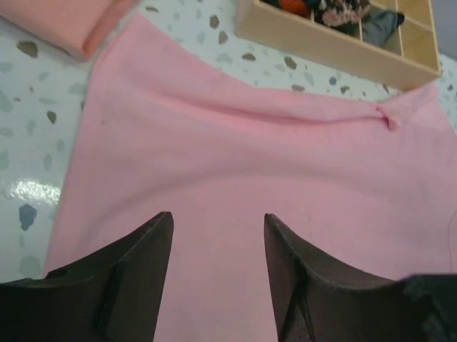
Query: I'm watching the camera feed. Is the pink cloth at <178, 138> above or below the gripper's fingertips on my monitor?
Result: The pink cloth at <178, 138> appears above the gripper's fingertips in the image.
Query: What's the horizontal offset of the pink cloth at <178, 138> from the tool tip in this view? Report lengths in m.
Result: The left/right displacement of the pink cloth at <178, 138> relative to the tool tip is 0.048 metres left.
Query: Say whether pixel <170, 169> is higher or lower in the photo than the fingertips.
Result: Pixel <170, 169> is higher in the photo.
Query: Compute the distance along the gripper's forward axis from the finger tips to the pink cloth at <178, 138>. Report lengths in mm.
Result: The pink cloth at <178, 138> lies ahead of the gripper tips, along the gripper axis, by 142 millimetres.
